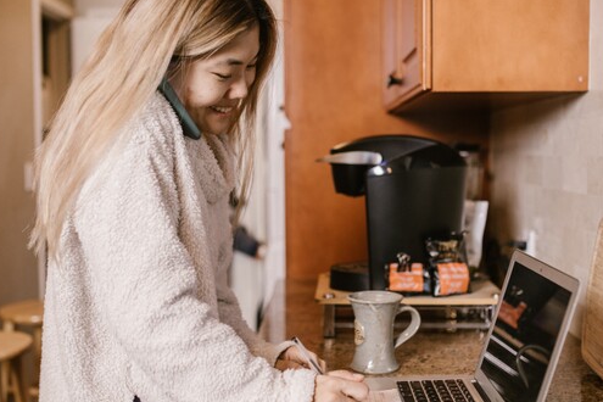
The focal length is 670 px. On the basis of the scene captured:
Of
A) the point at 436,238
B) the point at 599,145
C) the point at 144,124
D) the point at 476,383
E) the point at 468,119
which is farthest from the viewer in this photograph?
the point at 468,119

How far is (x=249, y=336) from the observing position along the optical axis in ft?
3.80

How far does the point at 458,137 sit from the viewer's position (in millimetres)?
2042

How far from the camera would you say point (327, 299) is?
1.39m

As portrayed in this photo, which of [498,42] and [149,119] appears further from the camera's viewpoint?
[498,42]

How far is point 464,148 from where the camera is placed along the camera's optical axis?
6.45ft

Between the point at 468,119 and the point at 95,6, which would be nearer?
the point at 468,119

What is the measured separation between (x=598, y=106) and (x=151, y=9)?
2.63ft

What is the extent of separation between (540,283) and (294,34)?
140 centimetres

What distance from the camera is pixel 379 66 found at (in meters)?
2.05

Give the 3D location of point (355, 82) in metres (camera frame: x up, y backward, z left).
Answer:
(0.37, -2.06, -0.17)

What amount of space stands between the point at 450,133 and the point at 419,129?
10 centimetres

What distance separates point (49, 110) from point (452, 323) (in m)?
3.16

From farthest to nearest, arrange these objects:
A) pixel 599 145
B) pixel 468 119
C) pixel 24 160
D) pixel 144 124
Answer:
1. pixel 24 160
2. pixel 468 119
3. pixel 599 145
4. pixel 144 124

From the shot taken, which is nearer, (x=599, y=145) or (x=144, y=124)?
(x=144, y=124)

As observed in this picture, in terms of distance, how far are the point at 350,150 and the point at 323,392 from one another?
29.3 inches

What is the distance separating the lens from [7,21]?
313 cm

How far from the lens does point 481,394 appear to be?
97cm

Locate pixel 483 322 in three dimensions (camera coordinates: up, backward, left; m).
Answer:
(-0.25, -1.40, -0.38)

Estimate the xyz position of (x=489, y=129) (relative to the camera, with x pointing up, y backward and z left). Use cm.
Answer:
(22, -202, -57)

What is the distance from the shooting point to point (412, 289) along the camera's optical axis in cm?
136

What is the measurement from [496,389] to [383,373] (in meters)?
0.24

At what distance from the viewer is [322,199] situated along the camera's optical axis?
6.84 feet
